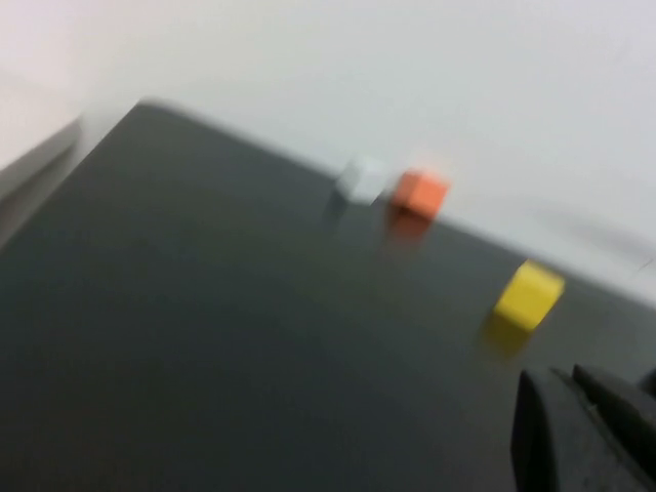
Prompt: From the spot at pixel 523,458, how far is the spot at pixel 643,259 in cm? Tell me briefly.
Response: They're about 69cm apart.

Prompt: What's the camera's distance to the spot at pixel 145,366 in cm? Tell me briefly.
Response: Close to 30cm.

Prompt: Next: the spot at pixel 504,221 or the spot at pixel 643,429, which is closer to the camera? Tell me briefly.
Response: It's the spot at pixel 643,429.

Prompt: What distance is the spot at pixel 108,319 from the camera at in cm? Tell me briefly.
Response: 32cm or so.

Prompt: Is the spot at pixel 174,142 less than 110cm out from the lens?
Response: yes

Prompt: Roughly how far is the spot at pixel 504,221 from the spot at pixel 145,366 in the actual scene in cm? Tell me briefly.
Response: Just about 49cm.

